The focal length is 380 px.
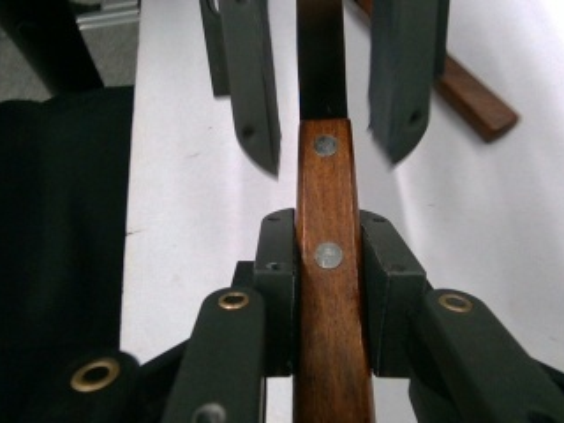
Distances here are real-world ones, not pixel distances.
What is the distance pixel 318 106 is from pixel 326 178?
0.075 ft

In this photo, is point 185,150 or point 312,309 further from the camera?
point 185,150

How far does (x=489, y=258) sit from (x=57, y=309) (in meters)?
0.22

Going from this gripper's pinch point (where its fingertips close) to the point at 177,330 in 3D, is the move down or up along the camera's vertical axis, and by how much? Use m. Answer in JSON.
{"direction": "down", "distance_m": 0.038}

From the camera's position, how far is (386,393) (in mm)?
130

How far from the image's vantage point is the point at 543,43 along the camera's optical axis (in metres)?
0.18

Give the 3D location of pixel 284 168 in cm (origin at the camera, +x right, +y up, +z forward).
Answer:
(0.1, 1.9, 17.2)

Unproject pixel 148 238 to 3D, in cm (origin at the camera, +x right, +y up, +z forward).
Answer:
(-5.8, -1.2, 16.6)

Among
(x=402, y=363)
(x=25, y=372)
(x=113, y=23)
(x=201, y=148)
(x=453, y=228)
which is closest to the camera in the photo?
(x=402, y=363)

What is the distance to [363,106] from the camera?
17.9 centimetres

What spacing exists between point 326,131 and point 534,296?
10.9 cm

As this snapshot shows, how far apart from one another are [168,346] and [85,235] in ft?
0.36

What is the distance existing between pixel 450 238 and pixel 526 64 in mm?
97

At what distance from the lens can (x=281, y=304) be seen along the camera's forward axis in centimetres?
6.8

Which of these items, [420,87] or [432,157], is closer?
[420,87]

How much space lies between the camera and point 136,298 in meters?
0.16

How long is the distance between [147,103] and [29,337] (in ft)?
0.47

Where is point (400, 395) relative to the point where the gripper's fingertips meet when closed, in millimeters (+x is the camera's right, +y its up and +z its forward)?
(31, -53, 15)

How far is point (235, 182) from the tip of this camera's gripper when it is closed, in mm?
70

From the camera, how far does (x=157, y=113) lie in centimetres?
19.1

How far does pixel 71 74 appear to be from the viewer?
0.40 m

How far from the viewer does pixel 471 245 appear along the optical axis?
14.9 cm

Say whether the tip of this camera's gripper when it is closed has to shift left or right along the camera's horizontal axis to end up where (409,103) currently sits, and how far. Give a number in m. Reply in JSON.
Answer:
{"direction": "right", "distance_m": 0.018}

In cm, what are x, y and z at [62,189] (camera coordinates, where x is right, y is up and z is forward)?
(-13.4, 1.4, 23.3)

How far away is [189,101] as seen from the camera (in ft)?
0.63

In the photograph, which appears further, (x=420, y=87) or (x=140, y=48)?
(x=140, y=48)

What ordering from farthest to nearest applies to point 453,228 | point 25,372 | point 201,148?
point 25,372 → point 201,148 → point 453,228
